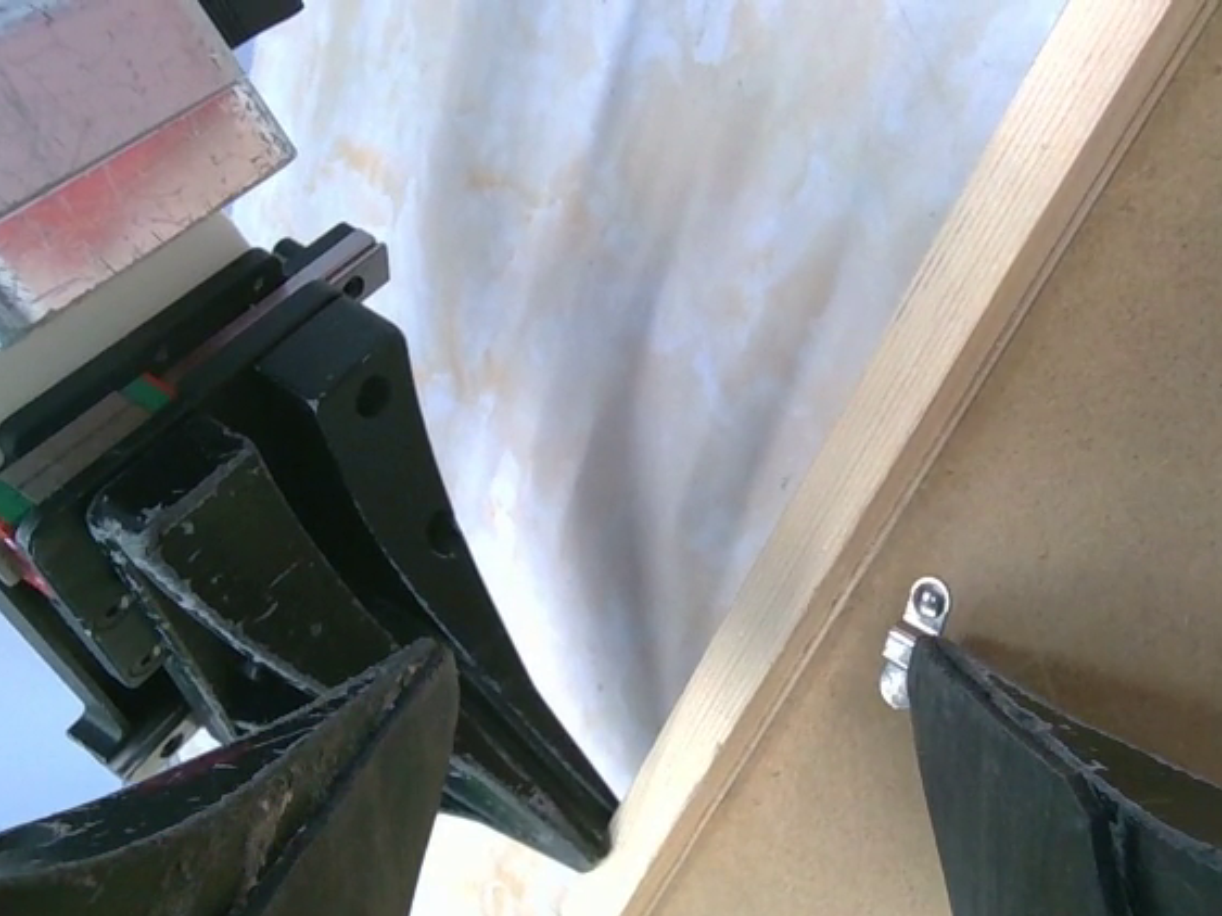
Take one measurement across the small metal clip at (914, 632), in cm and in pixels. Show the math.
Actual size ≈ 2.2 cm
Endpoints: (885, 697), (938, 580)
Size in pixels = √((938 - 885)² + (697 - 580)²) = 128 px
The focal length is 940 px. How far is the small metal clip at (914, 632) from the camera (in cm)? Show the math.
Distance = focal length × actual size / size in pixels = 940 × 2.2 / 128 = 16.2 cm
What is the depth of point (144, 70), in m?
0.094
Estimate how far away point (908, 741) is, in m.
0.159
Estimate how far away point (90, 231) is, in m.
0.095
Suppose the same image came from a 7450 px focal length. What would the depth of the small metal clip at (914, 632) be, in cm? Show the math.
Distance = focal length × actual size / size in pixels = 7450 × 2.2 / 128 = 128.0 cm
